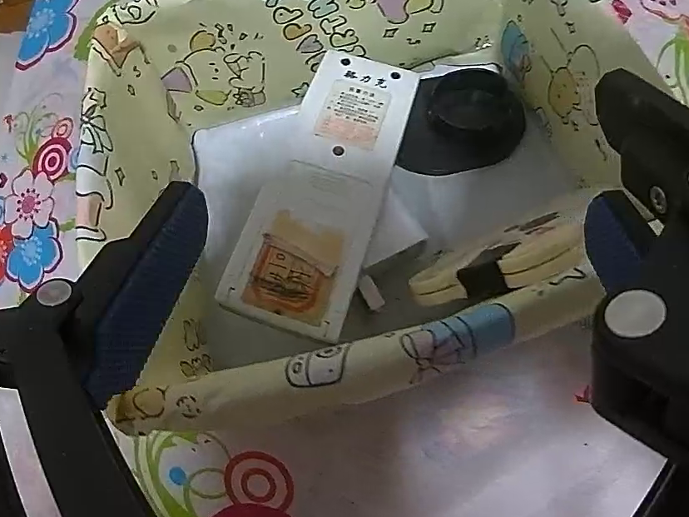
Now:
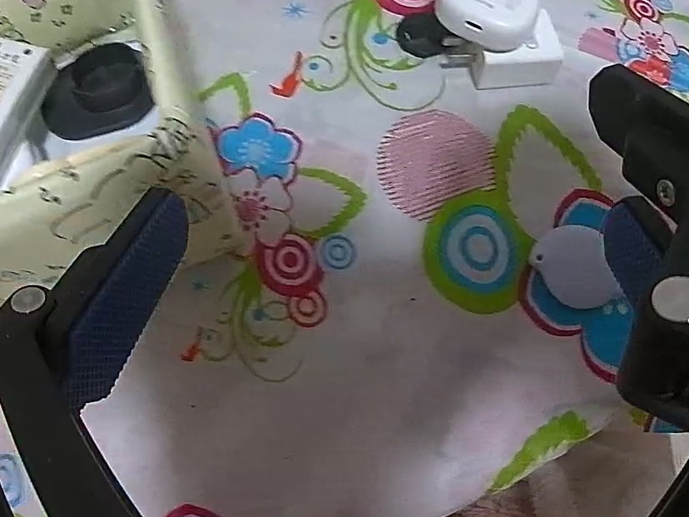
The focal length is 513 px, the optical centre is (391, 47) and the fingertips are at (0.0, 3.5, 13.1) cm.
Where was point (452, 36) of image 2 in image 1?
out of view
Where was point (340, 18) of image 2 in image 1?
[670, 58]
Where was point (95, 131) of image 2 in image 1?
[453, 166]
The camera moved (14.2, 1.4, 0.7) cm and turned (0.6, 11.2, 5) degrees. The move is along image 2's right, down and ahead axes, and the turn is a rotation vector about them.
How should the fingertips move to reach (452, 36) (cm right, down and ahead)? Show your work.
Match in image 1: out of view, so can't triangulate
Depth ≈ 28.6 cm
Right of the camera = (x - centre x) * depth / focal length = (452 - 391) * 28.6 / 513 = 3.4 cm
Down from the camera = (y - centre y) * depth / focal length = (36 - 47) * 28.6 / 513 = -0.6 cm
Offset = (right, down, depth) - fingertips = (3.4, -0.6, 28.6) - (0.0, 3.5, 13.1) = (3.4, -4.1, 15.5) cm
Between the fingers? no
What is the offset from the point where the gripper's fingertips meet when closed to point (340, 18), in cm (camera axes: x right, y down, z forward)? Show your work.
Match in image 1: (670, 58)
Lens distortion: too large to triangulate
Depth ≈ 30.0 cm
Right of the camera = (x - centre x) * depth / focal length = (340 - 391) * 30.0 / 513 = -3.0 cm
Down from the camera = (y - centre y) * depth / focal length = (18 - 47) * 30.0 / 513 = -1.7 cm
Offset = (right, down, depth) - fingertips = (-3.0, -1.7, 30.0) - (0.0, 3.5, 13.1) = (-3.0, -5.2, 16.9) cm
Between the fingers? no
